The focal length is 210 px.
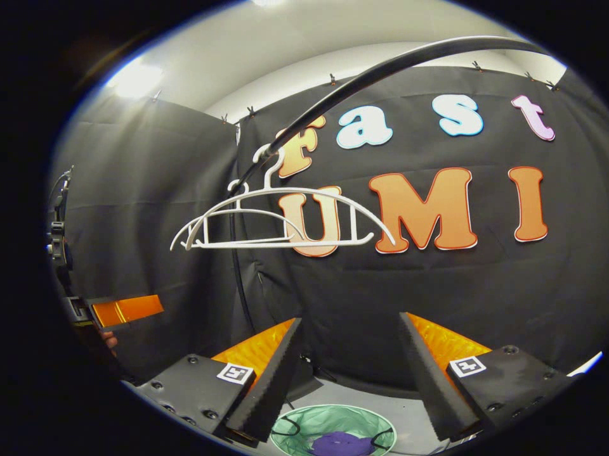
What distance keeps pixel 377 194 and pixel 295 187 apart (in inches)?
14.70

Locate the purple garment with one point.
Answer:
(343, 443)

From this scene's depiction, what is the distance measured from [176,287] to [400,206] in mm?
1068

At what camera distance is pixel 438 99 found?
53.1 centimetres

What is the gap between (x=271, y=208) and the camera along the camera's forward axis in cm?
99.3

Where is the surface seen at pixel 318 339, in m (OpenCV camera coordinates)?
(0.053, 0.727, 1.013)

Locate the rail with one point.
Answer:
(382, 71)

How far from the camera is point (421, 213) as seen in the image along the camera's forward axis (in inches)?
24.38

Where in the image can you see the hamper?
[329, 422]

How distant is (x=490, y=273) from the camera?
479mm

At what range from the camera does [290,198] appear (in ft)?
3.013

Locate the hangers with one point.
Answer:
(280, 221)

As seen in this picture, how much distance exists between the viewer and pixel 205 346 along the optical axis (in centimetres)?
82.9

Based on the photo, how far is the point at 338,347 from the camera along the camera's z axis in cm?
93.7

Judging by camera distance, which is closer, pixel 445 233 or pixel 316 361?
pixel 445 233

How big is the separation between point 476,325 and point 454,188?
629 millimetres

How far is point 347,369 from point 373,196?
1.129 metres

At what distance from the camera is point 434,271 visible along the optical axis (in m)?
0.610

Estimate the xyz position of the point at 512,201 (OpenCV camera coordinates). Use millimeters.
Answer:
(706, -118, 420)

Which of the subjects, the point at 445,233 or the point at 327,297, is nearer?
the point at 445,233

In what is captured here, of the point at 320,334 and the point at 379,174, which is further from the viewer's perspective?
the point at 320,334
